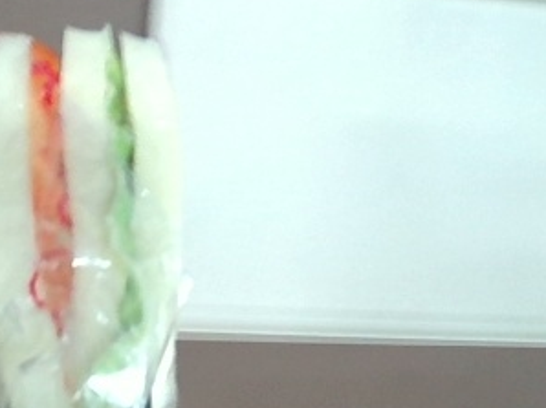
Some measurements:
Operator: Is the distance from the camera to the spot at pixel (180, 32) greater than the distance to the spot at pixel (140, 165)? True or false?
Robot: true
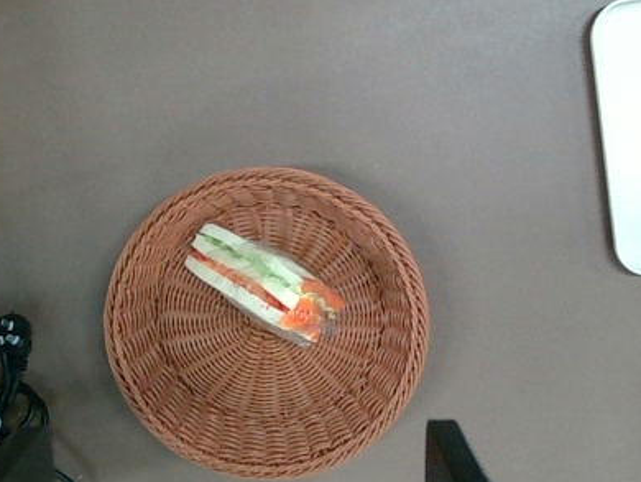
Operator: Is the distance from the camera to the spot at pixel (43, 443) greater than the distance to the spot at pixel (415, 28)? True or false?
Robot: false
